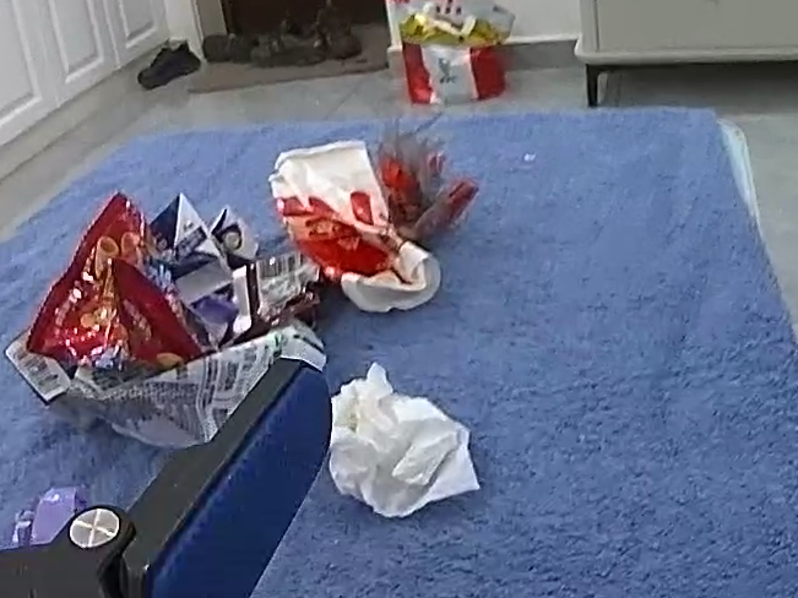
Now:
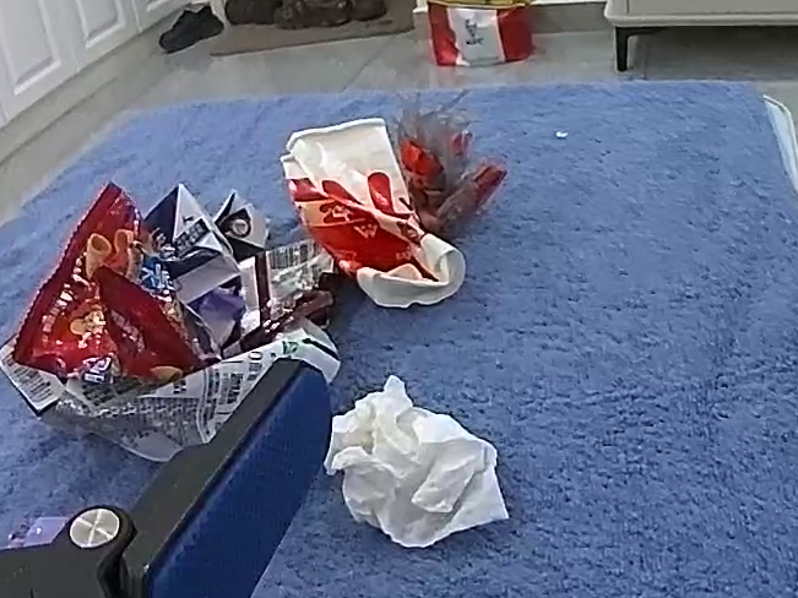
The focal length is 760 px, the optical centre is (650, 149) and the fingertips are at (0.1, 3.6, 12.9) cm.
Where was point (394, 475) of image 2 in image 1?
[376, 450]
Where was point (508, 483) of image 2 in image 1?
[479, 460]
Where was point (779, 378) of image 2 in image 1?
[726, 366]
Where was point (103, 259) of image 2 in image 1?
[113, 257]
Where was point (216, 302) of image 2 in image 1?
[211, 305]
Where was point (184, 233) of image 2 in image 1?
[185, 239]
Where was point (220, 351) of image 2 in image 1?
[217, 344]
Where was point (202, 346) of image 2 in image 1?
[202, 339]
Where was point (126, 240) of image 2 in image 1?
[133, 243]
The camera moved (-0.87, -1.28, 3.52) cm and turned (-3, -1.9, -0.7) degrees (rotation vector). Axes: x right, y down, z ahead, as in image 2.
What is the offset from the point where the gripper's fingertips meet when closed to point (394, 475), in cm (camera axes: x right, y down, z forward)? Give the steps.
In image 1: (376, 450)
Lens distortion: noticeable, but triangulation still works here
Corrected for the turn = (376, 450) rotated by (3, 1.9, 0.7) degrees = (406, 399)
Parallax in y = 399 − 475 = -76 px
Pixels from centre = 399 − 149 = 250 px
Depth = (focal length × move down − pixels from centre × move ahead) ÷ parallax = (760 × (-1.28) − 250 × 3.52) ÷ (-76) = (-972.8 − 880) ÷ (-76) = -1852.8 ÷ (-76) = 24.4 cm
Right of the camera ≈ -9.2 cm
Down from the camera ≈ 11.7 cm
From the fingertips = (right, down, depth) − fingertips = (-9.2, 11.7, 24.4) − (0.1, 3.6, 12.9) = (-9.3, 8.1, 11.5) cm
Would the fingertips close on that exact spot? no
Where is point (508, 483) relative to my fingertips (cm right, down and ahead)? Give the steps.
In image 1: (479, 460)
Lens distortion: noticeable, but triangulation still works here
Corrected for the turn = (479, 460) rotated by (3, 1.9, 0.7) degrees = (505, 411)
Parallax in y = 411 − 483 = -72 px
Pixels from centre = 411 − 149 = 262 px
Depth = (focal length × move down − pixels from centre × move ahead) ÷ parallax = (760 × (-1.28) − 262 × 3.52) ÷ (-72) = (-972.8 − 922.24) ÷ (-72) = -1895.04 ÷ (-72) = 26.3 cm
Right of the camera ≈ -5.4 cm
Down from the camera ≈ 12.6 cm
From the fingertips = (right, down, depth) − fingertips = (-5.4, 12.6, 26.3) − (0.1, 3.6, 12.9) = (-5.5, 9.0, 13.4) cm
Would the fingertips close on that exact spot? no
